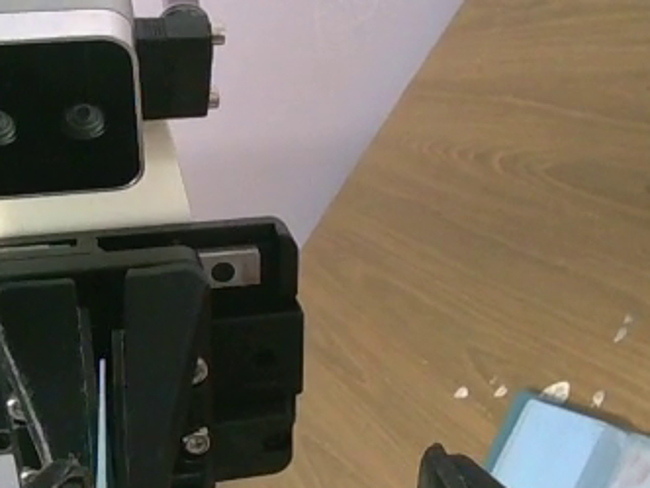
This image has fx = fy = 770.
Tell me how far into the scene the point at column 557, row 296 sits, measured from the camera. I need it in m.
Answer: Depth: 0.499 m.
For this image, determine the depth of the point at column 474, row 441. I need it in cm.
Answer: Depth: 48.8 cm.
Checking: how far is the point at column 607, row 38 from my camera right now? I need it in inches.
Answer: Its depth is about 23.7 in.
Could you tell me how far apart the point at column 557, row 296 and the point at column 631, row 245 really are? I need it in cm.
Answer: Close to 5.5 cm.
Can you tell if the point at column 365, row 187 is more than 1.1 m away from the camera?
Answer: nope
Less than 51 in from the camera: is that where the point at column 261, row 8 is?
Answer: yep
